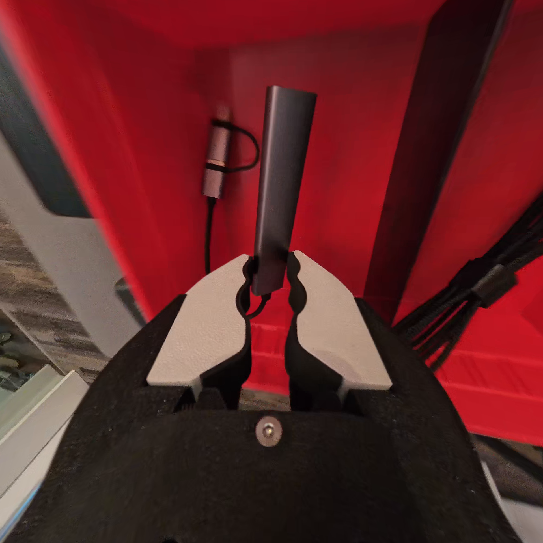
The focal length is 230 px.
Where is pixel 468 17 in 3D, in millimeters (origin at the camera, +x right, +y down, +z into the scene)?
(70, -90, 81)

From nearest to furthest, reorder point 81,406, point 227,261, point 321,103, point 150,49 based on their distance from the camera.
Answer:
point 81,406, point 150,49, point 321,103, point 227,261

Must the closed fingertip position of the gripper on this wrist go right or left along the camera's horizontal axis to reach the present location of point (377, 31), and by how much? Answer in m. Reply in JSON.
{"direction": "right", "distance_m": 0.057}

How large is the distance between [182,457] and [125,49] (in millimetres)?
149

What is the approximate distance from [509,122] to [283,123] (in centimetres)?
13.8

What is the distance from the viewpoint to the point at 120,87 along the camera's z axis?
0.324ft

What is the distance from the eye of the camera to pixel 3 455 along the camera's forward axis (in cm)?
188.9

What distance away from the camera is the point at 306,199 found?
0.179 metres

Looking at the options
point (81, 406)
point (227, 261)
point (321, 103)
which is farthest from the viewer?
point (227, 261)

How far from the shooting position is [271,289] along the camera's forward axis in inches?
5.61

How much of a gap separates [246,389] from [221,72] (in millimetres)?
2020

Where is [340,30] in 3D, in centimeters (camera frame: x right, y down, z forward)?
(3.7, -12.9, 12.2)

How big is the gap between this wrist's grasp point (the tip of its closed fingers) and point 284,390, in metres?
0.093

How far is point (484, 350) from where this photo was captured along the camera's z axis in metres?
0.170

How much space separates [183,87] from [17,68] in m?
0.147

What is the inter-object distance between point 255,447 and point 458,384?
6.79 inches

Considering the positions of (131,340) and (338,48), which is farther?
(338,48)

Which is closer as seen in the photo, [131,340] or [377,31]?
[131,340]

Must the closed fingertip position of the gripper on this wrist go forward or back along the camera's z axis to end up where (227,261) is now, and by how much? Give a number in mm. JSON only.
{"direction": "forward", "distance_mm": 71}

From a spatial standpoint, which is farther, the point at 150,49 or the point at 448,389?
the point at 448,389

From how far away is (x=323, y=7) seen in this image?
10.3cm

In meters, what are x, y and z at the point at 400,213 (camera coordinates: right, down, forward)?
(0.074, -0.033, 0.131)

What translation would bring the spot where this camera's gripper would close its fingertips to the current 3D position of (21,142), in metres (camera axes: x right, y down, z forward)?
(-0.224, -0.107, 0.061)

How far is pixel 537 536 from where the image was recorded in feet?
5.312

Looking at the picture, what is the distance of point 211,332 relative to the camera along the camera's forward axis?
77 mm

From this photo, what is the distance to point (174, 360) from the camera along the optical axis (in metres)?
0.068

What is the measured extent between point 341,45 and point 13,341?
3.556 metres
